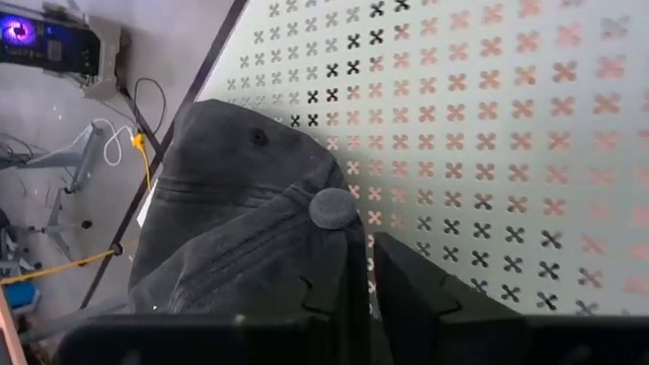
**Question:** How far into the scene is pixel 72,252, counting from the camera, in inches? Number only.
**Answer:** 110.6

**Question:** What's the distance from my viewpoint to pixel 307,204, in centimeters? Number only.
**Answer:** 13.0

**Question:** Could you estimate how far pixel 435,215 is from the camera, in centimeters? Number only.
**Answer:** 12.9

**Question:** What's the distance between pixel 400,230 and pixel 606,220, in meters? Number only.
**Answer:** 0.068

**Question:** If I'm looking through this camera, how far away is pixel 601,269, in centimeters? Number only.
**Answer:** 10.3

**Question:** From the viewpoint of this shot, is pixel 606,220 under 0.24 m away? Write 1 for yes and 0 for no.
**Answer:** 1

